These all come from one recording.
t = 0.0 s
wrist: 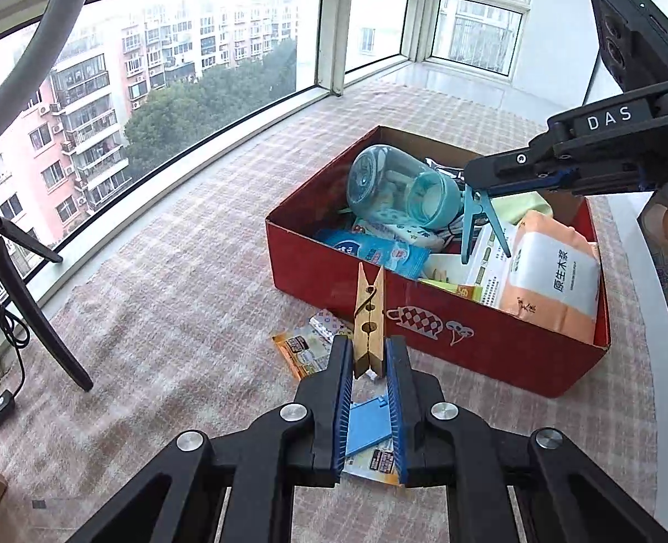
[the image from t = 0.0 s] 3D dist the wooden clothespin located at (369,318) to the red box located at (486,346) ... 169 millimetres
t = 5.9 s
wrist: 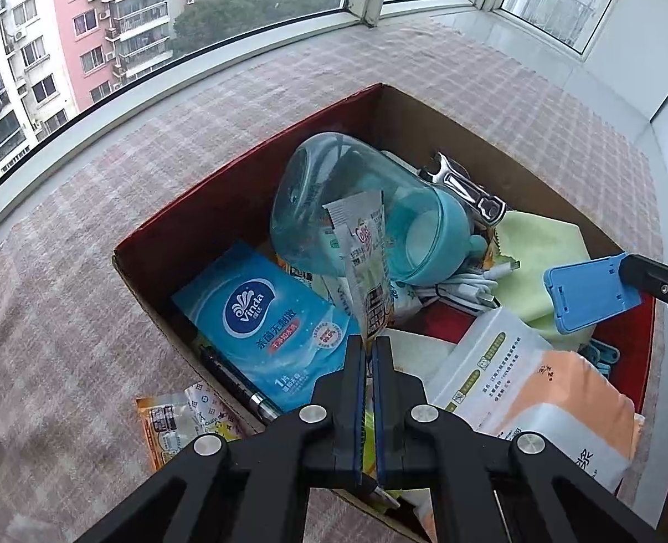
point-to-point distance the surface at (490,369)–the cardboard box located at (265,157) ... 185 millimetres
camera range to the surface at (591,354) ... 192 millimetres
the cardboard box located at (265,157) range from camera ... 207 millimetres
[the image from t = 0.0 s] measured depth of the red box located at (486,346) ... 249 millimetres
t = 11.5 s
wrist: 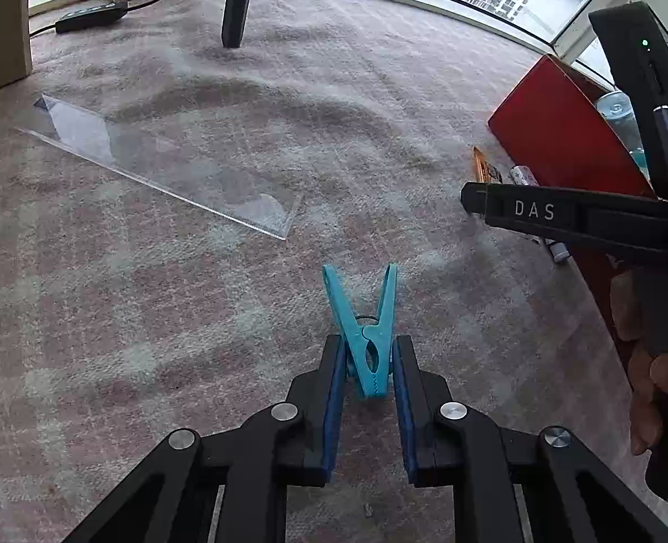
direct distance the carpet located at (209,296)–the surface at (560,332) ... 204 millimetres
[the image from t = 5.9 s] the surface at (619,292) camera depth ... 148 millimetres
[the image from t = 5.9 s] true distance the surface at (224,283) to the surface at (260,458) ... 164 millimetres
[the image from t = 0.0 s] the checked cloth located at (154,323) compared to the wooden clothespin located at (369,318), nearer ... the wooden clothespin
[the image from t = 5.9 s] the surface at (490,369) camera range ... 165 millimetres
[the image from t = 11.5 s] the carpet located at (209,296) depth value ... 129 millimetres
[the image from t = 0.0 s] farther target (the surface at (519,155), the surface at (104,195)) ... the surface at (104,195)
